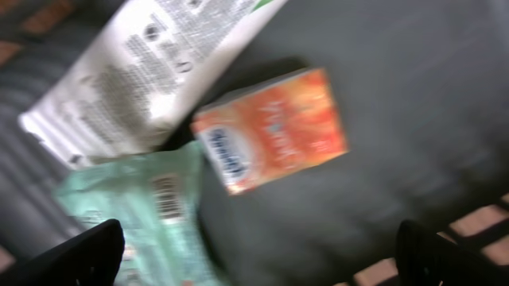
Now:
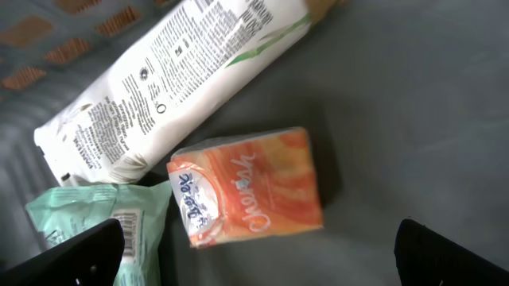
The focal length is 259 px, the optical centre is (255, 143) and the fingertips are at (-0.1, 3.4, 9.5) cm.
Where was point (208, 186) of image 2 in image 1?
[241, 137]
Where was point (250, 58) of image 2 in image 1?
[274, 0]
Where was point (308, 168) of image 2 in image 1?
[331, 103]
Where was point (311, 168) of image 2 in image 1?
[334, 102]
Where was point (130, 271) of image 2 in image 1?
[180, 229]
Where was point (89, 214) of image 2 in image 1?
[123, 187]
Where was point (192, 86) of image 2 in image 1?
[218, 38]
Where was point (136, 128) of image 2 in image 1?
[159, 92]
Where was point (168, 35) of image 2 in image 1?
out of view
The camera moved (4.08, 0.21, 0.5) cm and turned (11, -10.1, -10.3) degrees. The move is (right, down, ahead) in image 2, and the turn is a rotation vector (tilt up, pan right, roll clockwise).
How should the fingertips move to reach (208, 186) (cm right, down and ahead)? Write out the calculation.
Same point in image 1: (241, 137)
Lens distortion: small
With the camera's turn undone = (241, 137) rotated by (-11, 10.1, 10.3) degrees = (284, 189)
Shift in x = 284 − 208 = 76 px
Pixels from centre = 284 − 255 = 29 px
Depth = (focal length × move right − pixels from centre × move ahead) / shift = (259 × 4.08 − 29 × 0.5) / 76 = (1056.72 − 14.5) / 76 = 1042.22 / 76 = 13.7 cm
Right of the camera = (x − centre x) × depth / focal length = (208 − 255) × 13.7 / 259 = -2.5 cm
Down from the camera = (y − centre y) × depth / focal length = (186 − 143) × 13.7 / 259 = 2.3 cm
From the fingertips = (right, down, depth) − fingertips = (-2.5, 2.3, 13.7) − (-0.1, 3.4, 9.5) = (-2.4, -1.1, 4.2) cm
If I closed now, would that point be between the fingertips? no
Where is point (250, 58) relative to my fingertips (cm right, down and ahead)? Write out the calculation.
Same point in image 1: (274, 0)
Lens distortion: small
With the camera's turn undone = (274, 0) rotated by (-11, 10.1, 10.3) degrees = (338, 65)
Shift in x = 338 − 250 = 88 px
Pixels from centre = 338 − 255 = 83 px
Depth = (focal length × move right − pixels from centre × move ahead) / shift = (259 × 4.08 − 83 × 0.5) / 88 = (1056.72 − 41.5) / 88 = 1015.22 / 88 = 11.5 cm
Right of the camera = (x − centre x) × depth / focal length = (250 − 255) × 11.5 / 259 = -0.2 cm
Down from the camera = (y − centre y) × depth / focal length = (58 − 143) × 11.5 / 259 = -3.8 cm
From the fingertips = (right, down, depth) − fingertips = (-0.2, -3.8, 11.5) − (-0.1, 3.4, 9.5) = (-0.1, -7.2, 2.0) cm
If I closed now, would that point be between the fingertips? no
